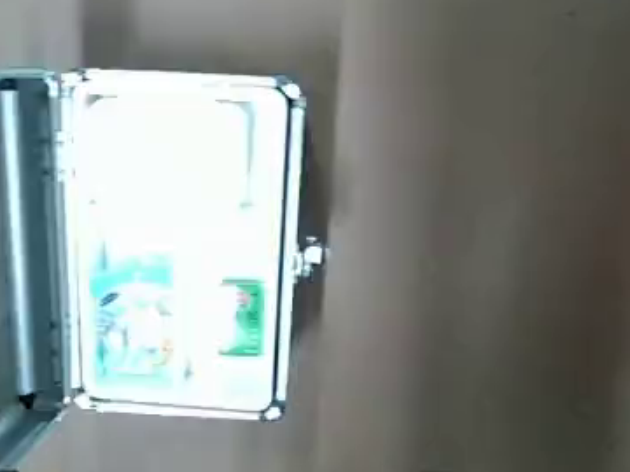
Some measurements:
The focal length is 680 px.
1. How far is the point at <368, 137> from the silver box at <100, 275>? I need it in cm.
about 24.7 centimeters
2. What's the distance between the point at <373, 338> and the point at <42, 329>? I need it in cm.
about 29.2 centimeters
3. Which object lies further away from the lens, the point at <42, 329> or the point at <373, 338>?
the point at <373, 338>
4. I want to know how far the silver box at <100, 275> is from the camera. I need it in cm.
about 49.7 centimeters
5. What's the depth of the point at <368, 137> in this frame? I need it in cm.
about 57.9 centimeters
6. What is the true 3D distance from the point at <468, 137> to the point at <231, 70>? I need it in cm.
about 20.4 centimeters
